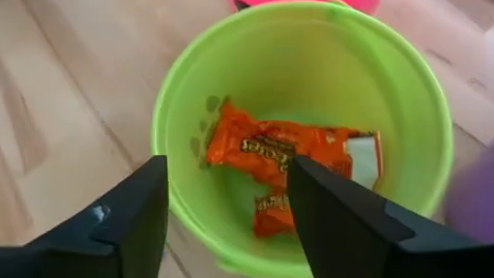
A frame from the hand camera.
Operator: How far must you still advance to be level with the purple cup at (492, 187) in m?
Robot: Roughly 0.041 m
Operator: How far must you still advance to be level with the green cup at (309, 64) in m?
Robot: Roughly 0.143 m
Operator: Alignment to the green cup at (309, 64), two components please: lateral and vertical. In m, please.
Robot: Right by 0.061 m / up by 0.002 m
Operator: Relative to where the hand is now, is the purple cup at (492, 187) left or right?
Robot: Right
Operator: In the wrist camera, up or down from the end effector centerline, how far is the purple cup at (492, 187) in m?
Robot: Down by 0.031 m
